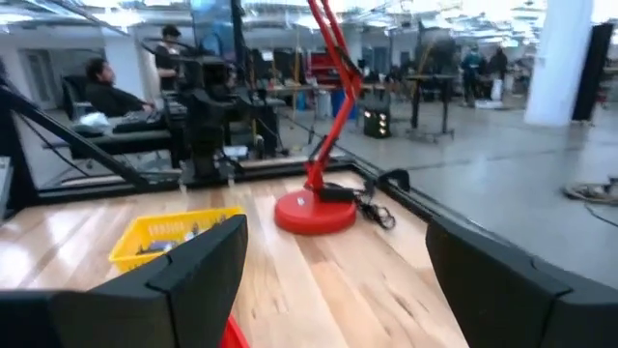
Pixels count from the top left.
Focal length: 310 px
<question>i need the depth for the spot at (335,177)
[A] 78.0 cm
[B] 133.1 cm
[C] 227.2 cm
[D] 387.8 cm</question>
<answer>[A]</answer>
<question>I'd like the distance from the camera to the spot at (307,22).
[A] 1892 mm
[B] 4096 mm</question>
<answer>[B]</answer>
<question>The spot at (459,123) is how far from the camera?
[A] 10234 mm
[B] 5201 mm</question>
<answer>[B]</answer>
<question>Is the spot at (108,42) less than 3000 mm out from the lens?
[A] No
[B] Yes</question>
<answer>[A]</answer>
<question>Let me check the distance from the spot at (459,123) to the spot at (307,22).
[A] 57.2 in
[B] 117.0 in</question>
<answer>[B]</answer>
